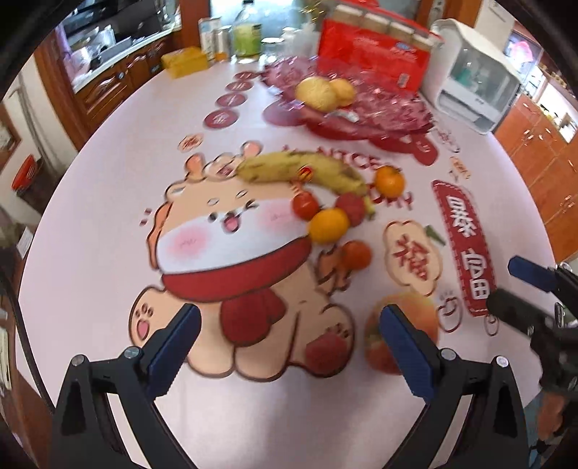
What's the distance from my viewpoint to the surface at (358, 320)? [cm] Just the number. 17.8
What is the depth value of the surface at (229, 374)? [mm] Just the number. 151
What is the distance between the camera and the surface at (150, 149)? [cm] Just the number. 25.3
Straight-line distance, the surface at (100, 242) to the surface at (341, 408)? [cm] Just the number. 29.7
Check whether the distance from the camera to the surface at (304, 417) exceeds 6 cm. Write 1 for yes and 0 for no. 1
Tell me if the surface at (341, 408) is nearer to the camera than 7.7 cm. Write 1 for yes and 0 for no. 0
